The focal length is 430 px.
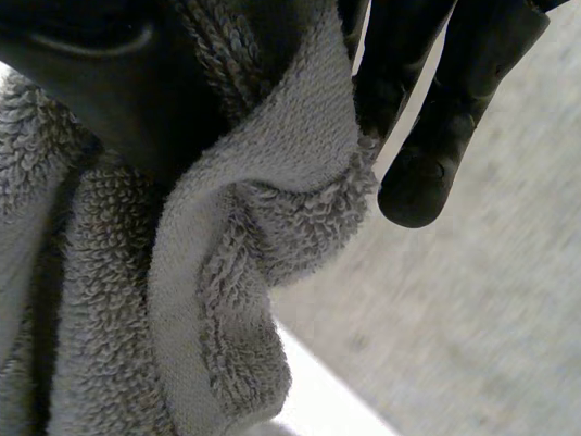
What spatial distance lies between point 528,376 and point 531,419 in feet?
0.188

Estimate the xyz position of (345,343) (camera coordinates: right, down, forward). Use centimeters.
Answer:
(9.0, 20.4, 69.5)

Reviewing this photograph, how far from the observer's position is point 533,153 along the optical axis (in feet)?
1.966

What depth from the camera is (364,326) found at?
2.244ft

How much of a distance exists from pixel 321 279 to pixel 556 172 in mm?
371

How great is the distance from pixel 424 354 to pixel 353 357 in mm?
111

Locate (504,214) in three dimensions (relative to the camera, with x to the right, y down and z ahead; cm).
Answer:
(30.0, -0.4, 61.0)

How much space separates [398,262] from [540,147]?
0.251m

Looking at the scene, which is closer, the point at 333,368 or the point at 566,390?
the point at 566,390

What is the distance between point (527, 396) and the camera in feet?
1.926

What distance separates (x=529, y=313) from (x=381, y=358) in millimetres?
220

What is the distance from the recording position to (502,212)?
611 millimetres

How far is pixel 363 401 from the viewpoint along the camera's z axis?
0.677m

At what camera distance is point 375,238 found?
2.244 ft

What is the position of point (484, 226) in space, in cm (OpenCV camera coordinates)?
(27.7, 1.3, 62.0)

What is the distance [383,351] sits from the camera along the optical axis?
2.196 ft

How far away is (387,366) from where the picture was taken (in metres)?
0.667

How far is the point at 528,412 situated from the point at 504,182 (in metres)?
0.319

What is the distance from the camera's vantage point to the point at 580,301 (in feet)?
1.862
